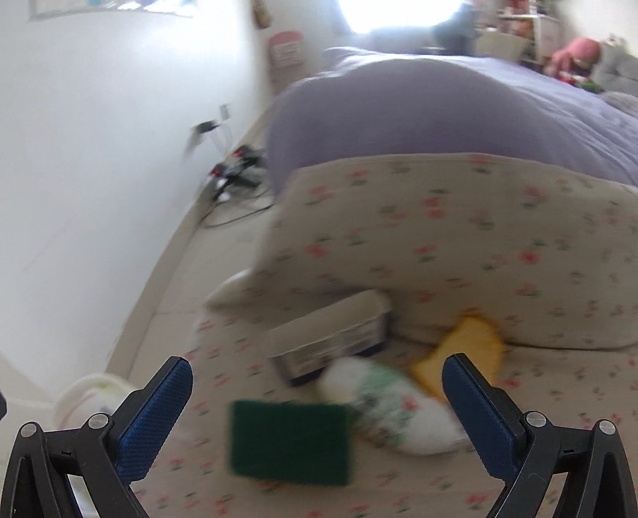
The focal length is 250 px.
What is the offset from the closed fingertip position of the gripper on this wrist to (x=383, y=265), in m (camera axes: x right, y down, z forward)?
(0.041, -0.038, 0.059)

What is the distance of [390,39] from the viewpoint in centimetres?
185.4

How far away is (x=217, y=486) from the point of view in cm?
16.1

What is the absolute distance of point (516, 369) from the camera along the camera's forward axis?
192 mm

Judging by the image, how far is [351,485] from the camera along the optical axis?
0.513 ft

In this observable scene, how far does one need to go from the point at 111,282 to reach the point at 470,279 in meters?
0.755

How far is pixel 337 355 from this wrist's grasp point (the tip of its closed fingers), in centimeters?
8.6

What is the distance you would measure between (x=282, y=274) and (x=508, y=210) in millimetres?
173

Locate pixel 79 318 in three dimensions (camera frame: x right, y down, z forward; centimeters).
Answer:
(-53.9, 11.6, 45.9)

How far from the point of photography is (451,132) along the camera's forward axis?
0.155 metres

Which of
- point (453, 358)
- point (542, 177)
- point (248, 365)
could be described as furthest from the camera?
point (248, 365)

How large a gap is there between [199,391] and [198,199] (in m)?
0.988

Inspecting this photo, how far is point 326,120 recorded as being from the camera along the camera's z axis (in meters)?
0.194

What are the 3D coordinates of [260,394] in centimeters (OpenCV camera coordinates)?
(-5.1, 10.7, 22.0)

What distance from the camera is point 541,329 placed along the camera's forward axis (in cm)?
17.7

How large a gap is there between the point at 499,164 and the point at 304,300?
19.4 cm

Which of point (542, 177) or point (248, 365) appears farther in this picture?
point (248, 365)

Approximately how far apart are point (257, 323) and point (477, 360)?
7.98 inches

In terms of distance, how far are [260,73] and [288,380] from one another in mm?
2561

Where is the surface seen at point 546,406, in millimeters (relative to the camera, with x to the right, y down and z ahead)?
(188, 116, 160)

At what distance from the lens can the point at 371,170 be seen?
6.94 inches

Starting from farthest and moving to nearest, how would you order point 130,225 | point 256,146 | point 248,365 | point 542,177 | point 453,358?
point 256,146 → point 130,225 → point 248,365 → point 542,177 → point 453,358

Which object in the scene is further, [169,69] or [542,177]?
[169,69]

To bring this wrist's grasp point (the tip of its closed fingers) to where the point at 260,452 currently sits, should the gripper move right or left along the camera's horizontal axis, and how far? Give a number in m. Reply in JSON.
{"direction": "left", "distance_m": 0.041}

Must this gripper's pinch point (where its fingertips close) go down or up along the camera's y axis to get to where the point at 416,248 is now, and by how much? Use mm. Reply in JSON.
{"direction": "up", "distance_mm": 49}

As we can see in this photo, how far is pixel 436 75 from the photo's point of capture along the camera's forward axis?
0.528ft
